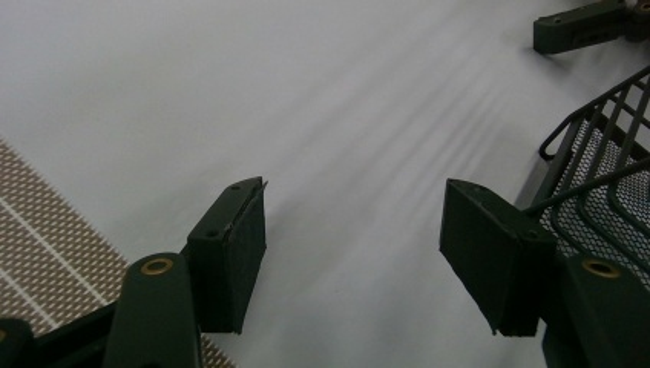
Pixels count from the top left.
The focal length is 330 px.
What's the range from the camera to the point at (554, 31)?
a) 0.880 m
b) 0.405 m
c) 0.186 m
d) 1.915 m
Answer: c
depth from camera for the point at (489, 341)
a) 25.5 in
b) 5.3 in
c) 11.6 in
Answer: b
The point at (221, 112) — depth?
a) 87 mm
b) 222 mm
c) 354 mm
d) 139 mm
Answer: d
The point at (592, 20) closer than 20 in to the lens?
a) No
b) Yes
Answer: b
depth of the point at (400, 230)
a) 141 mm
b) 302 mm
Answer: a
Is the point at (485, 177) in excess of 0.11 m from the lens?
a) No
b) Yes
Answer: b
